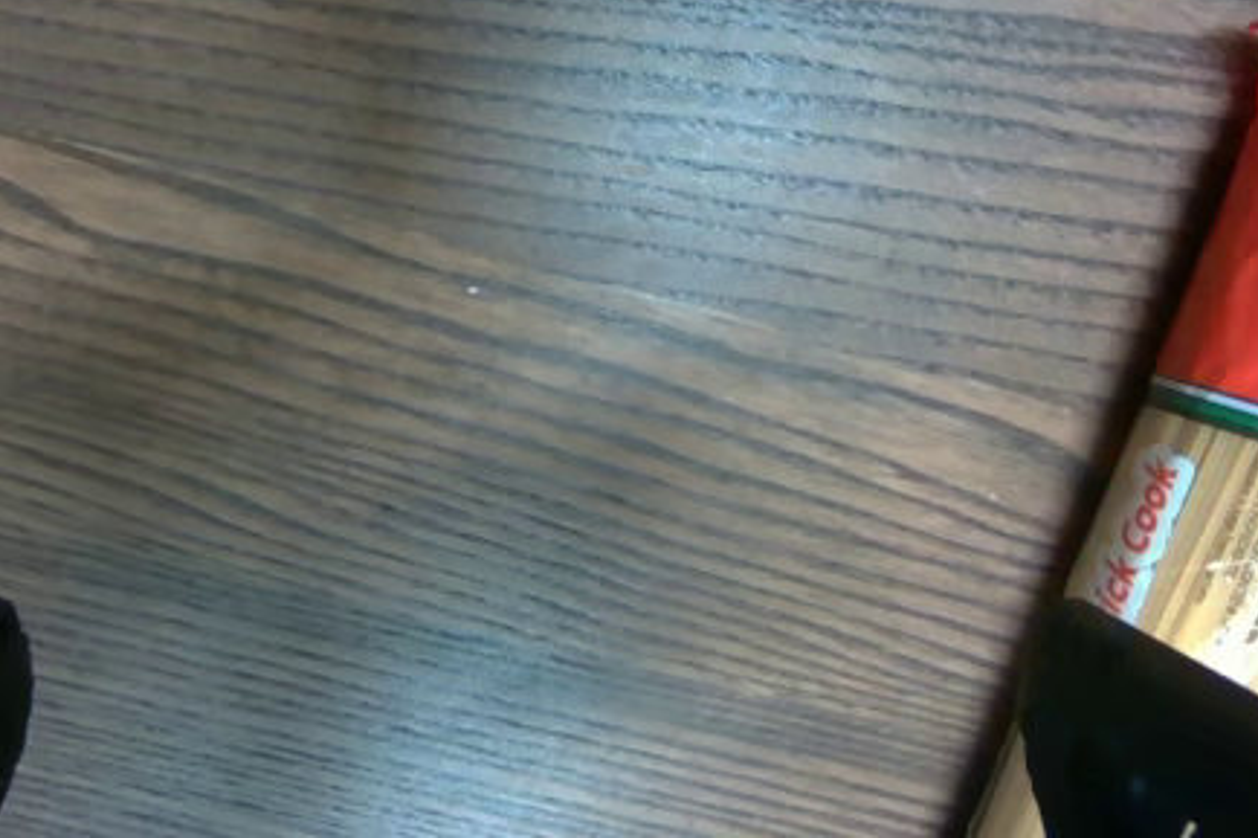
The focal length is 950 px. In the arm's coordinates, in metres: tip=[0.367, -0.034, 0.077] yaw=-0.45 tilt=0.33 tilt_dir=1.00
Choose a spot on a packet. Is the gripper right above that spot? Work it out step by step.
Packet: at (1256, 558)
Where the gripper would land: (487, 441)
Error right in the image ≈ 0.128 m
Error up in the image ≈ -0.012 m
Image right, in the arm's axes = (cos(yaw), sin(yaw)) = (cos(-0.45), sin(-0.45)) = (0.900, -0.435)
Image up, in the arm's axes = (-sin(yaw), cos(yaw)) = (0.435, 0.900)
Move = error right × image right + error up × image up = 0.128 × (0.900, -0.435) + (-0.012) × (0.435, 0.900) = (0.110, -0.066) m
Target = tip + move = (0.367, -0.034) + (0.110, -0.066) = (0.477, -0.100) m
Distance to move = √(0.110² + (-0.066)²) = 0.128 m
Lined up (within 0.02 m)? 0.128 ≥ 0.02, so no
